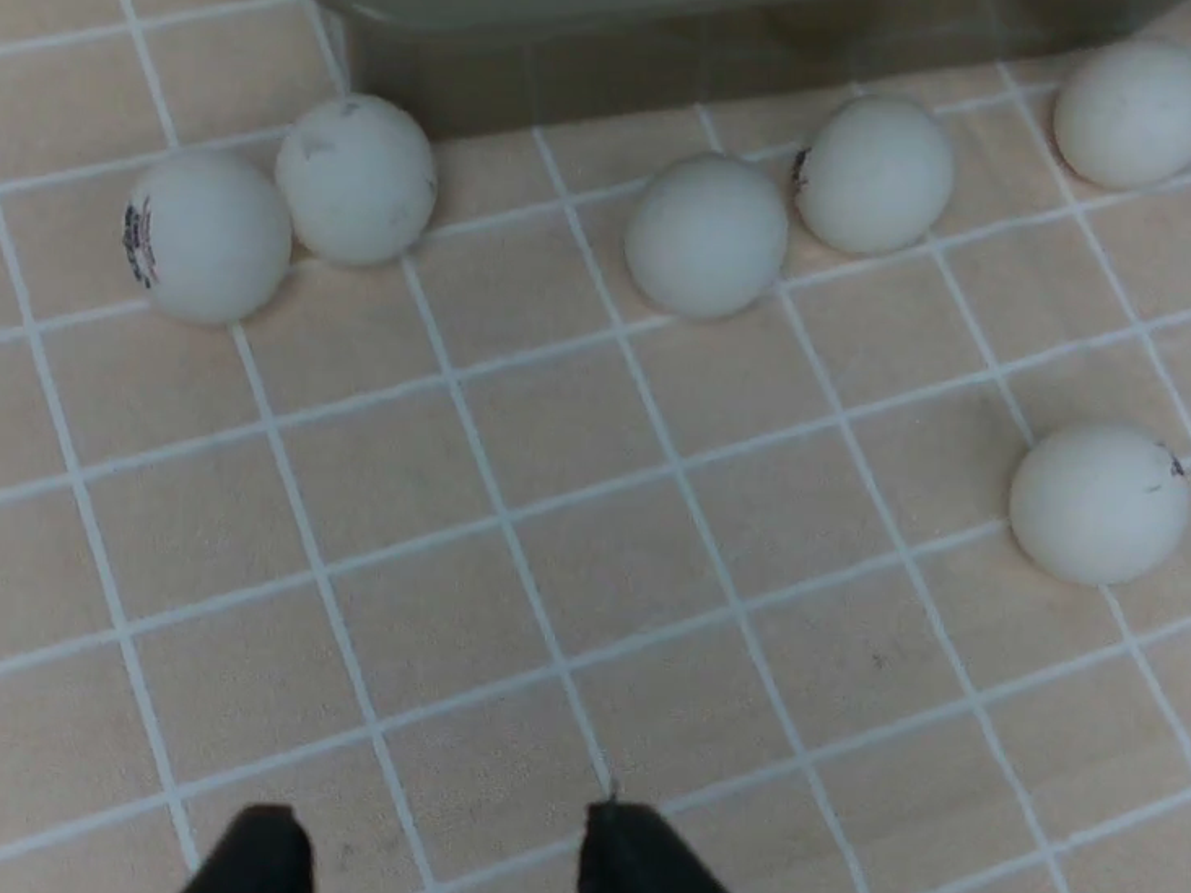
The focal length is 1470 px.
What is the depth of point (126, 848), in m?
0.320
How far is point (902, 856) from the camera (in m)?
0.347
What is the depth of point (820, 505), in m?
0.374
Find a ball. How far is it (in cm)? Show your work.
Pixel: (207, 220)
Edges: (206, 150), (206, 324)
Apparent span = 324 - 150 = 174 px
Physical span ≈ 4.0 cm
Depth = focal length · physical span / apparent span = 1470 · 4.0 / 174 = 33.8 cm
